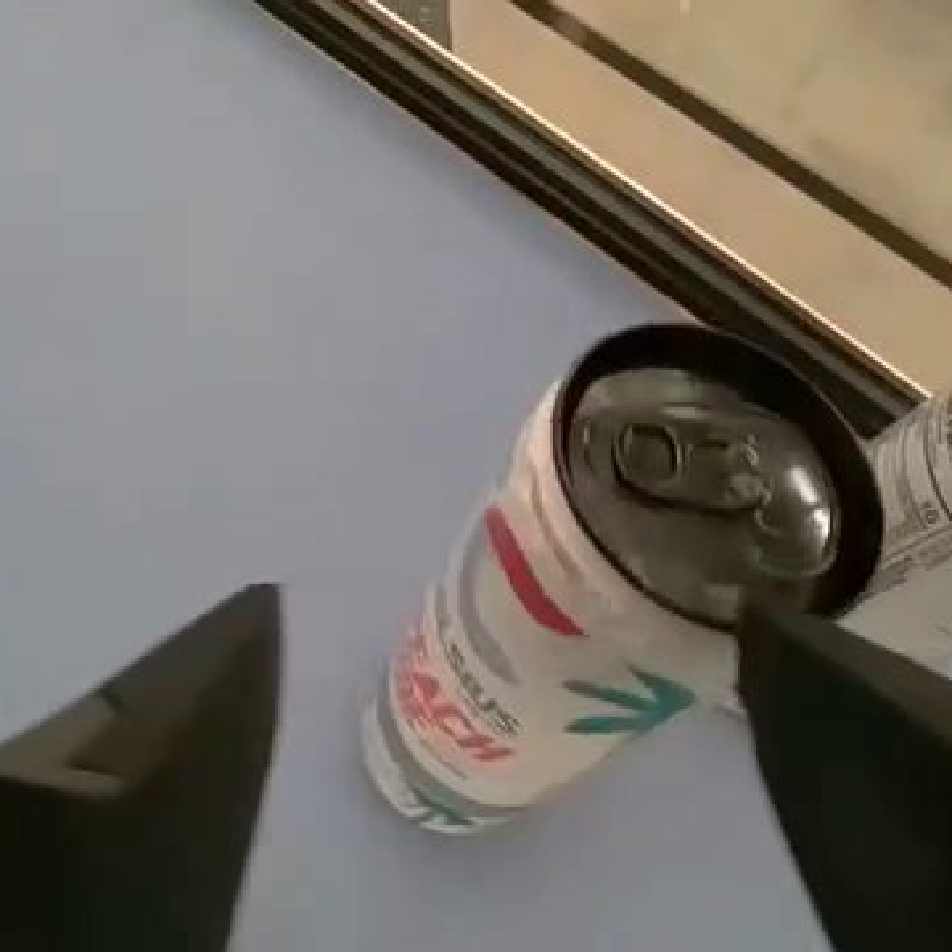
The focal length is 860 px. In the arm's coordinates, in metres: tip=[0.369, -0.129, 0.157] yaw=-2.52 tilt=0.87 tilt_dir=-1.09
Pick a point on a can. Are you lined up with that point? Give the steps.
Can: pixel (686, 493)
Going straight down, the gripper lands at: (412, 780)
Error right in the picture ≈ 0.029 m
Error up in the picture ≈ 0.026 m
Picture right, in the arm's axes = (cos(yaw), sin(yaw)) = (cos(-2.52), sin(-2.52)) = (-0.813, -0.582)
Picture up, in the arm's axes = (-sin(yaw), cos(yaw)) = (0.582, -0.813)
Move = error right * picture right + error up * picture up = 0.029 * (-0.813, -0.582) + 0.026 * (0.582, -0.813) = (-0.008, -0.038) m
Target = tip + move = (0.369, -0.129) + (-0.008, -0.038) = (0.361, -0.167) m
Distance to move = sqrt((-0.008)^2 + (-0.038)^2) = 0.039 m
Lined up (within 0.02 m)? 0.039 >= 0.02, so no
